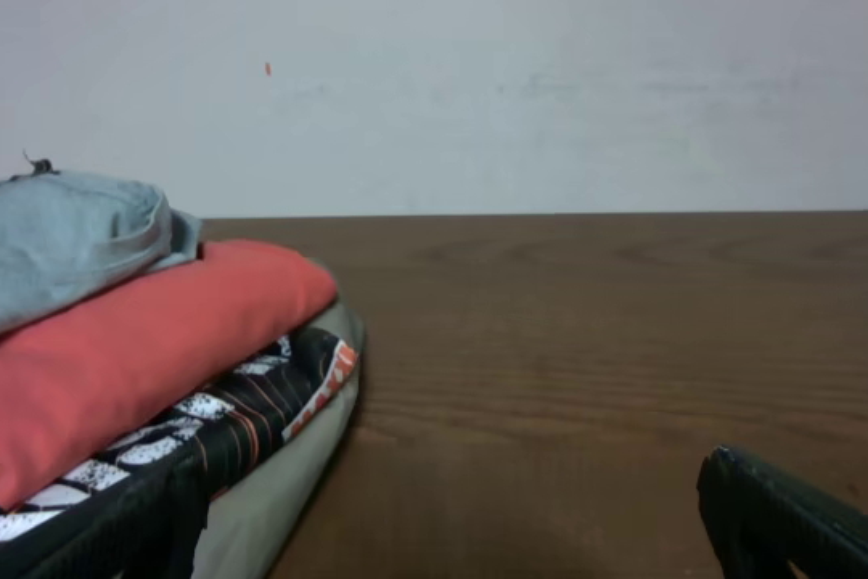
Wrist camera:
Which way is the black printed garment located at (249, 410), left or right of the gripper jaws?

Going by the photo, left.

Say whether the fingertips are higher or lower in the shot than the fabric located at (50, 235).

In the shot, the fingertips appear lower than the fabric located at (50, 235).

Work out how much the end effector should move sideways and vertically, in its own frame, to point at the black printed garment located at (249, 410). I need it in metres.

It's 0.105 metres to the left and 0.100 metres down.

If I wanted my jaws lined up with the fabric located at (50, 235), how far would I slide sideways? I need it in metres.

It comes to 0.204 metres to the left.

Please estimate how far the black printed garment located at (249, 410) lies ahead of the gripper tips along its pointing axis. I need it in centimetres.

Around 14.1 centimetres forward.

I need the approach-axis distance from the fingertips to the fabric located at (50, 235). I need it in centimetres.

Around 17.5 centimetres to go.

